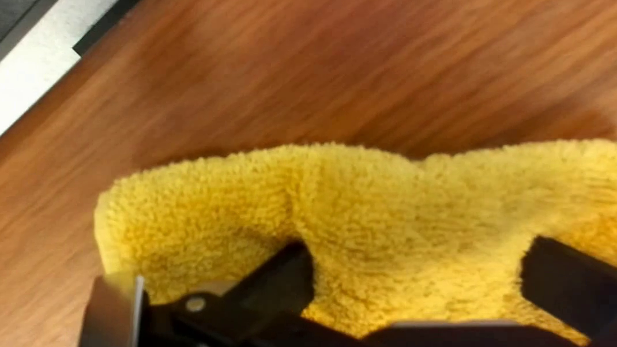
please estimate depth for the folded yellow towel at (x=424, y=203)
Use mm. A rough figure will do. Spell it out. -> one hundred twenty millimetres
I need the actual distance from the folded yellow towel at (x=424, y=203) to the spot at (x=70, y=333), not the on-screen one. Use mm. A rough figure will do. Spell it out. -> one hundred thirty-nine millimetres
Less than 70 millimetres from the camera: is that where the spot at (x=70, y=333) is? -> no
